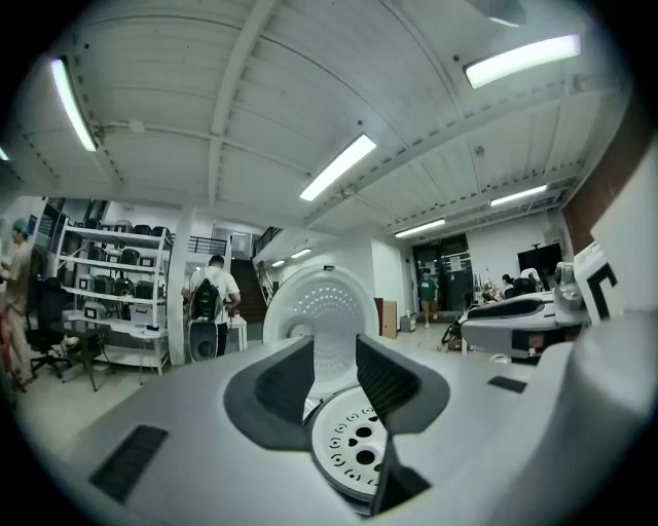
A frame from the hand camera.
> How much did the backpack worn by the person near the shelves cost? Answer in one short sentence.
I can't tell the backpack's price from the photo.
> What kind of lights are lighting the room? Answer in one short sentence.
Long, bright white lights on the ceiling light the room.
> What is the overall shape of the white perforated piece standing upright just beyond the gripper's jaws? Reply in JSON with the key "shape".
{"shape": "round"}
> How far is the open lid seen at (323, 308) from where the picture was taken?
Roughly 1.0 feet
